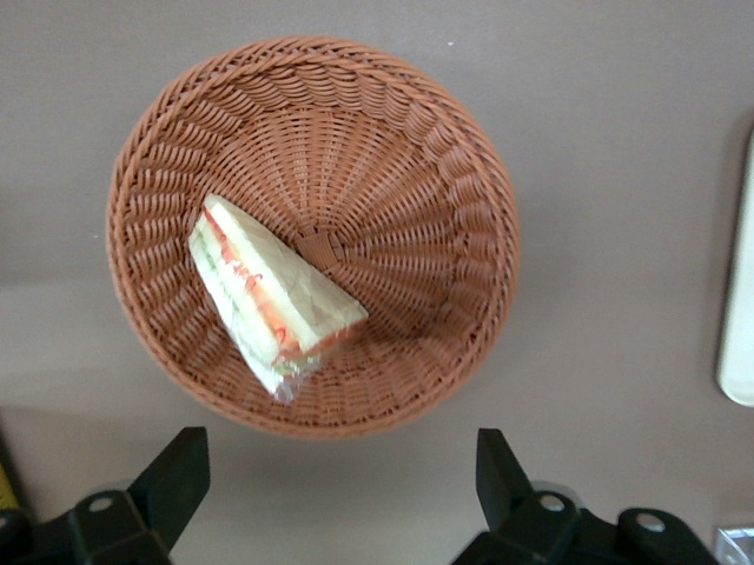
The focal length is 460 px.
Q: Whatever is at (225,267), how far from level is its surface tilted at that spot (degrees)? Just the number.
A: 44
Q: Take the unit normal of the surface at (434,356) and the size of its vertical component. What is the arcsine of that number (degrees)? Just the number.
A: 31
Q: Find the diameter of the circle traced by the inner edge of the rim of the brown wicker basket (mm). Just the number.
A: 275
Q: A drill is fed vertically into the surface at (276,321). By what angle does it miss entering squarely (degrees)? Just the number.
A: 41
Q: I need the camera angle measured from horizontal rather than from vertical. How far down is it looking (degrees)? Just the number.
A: 72
